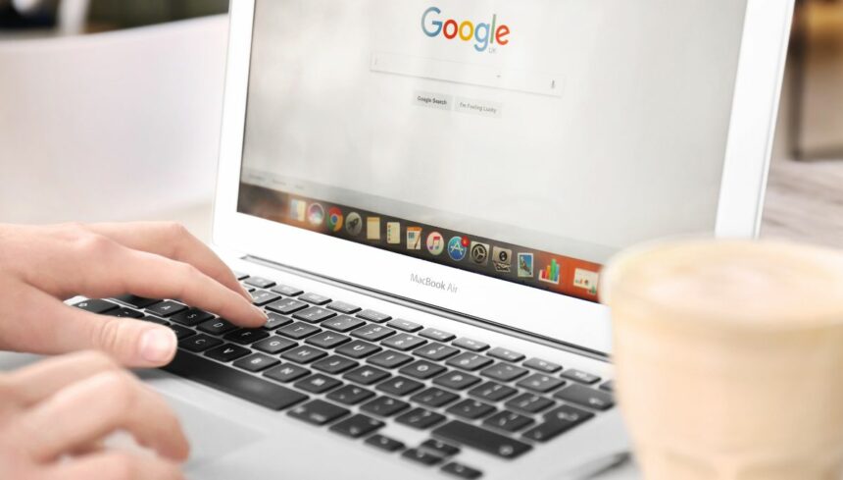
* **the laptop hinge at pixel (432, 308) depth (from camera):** 686 mm
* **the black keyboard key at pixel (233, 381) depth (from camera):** 604 mm
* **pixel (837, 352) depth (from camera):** 446 mm
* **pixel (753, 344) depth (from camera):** 439 mm
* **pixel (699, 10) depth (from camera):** 609 mm
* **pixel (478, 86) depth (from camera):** 670 mm
